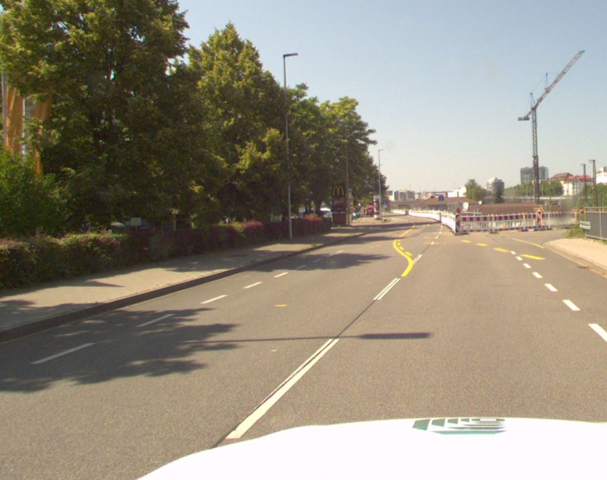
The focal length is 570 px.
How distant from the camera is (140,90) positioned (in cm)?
1865

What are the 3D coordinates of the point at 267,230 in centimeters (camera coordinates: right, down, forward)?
(-143, -50, 2959)

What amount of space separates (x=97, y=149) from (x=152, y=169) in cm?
257

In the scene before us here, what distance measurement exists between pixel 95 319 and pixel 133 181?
10.3 meters

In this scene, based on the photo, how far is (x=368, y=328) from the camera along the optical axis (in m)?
7.48

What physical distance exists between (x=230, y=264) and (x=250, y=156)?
37.5 ft

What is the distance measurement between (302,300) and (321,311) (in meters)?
1.33

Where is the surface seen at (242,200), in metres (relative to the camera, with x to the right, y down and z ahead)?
(-2.76, -2.05, 31.01)

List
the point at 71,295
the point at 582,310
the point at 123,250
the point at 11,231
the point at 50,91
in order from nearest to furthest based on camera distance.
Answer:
the point at 582,310
the point at 71,295
the point at 11,231
the point at 123,250
the point at 50,91

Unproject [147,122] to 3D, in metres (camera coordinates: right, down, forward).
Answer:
(-4.56, -3.69, 19.39)

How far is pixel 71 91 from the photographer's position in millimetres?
18211

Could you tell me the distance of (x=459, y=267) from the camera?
1412 centimetres

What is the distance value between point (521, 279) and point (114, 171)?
13577mm

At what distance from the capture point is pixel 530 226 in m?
31.9

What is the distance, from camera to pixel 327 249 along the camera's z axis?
25.5 metres

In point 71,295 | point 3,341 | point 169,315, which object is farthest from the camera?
point 71,295

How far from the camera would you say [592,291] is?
9.15m

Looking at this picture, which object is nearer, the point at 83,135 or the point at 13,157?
the point at 13,157

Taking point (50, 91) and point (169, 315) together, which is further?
point (50, 91)

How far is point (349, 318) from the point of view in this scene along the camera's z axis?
8.27 metres

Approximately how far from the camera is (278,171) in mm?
30461

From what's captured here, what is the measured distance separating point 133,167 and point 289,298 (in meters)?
11.0

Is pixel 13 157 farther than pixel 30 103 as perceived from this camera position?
No
